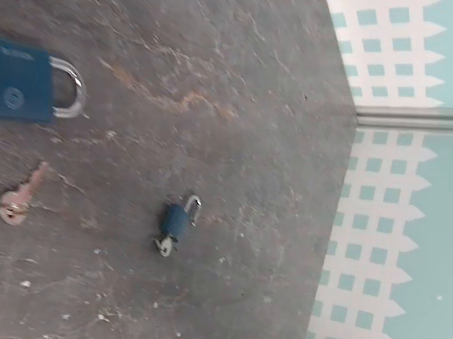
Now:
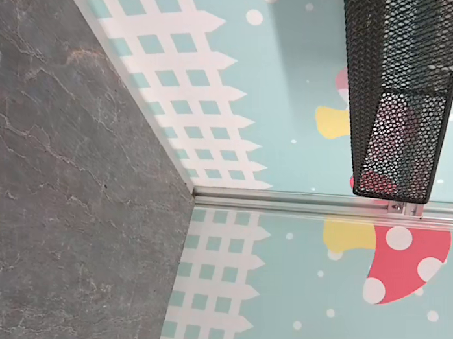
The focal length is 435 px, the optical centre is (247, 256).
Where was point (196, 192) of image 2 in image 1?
[358, 113]
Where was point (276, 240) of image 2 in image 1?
[443, 160]
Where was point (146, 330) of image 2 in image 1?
[318, 244]
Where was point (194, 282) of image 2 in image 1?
[354, 203]
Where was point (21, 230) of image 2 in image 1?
[256, 132]
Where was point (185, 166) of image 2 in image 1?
[351, 84]
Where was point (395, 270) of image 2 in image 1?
out of view
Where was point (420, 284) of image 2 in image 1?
out of view
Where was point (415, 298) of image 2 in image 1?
out of view
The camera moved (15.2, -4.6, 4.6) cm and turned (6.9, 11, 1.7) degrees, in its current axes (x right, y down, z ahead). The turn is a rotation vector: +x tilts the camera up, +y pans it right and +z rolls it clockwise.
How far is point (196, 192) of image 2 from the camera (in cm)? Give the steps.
Match in image 1: (358, 113)
Lens distortion: small, but non-square pixels can throw off triangulation
Estimated depth ≈ 92.3 cm
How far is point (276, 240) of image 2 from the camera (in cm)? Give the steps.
Match in image 1: (443, 160)
Lens distortion: small, but non-square pixels can throw off triangulation
Estimated depth ≈ 87.8 cm
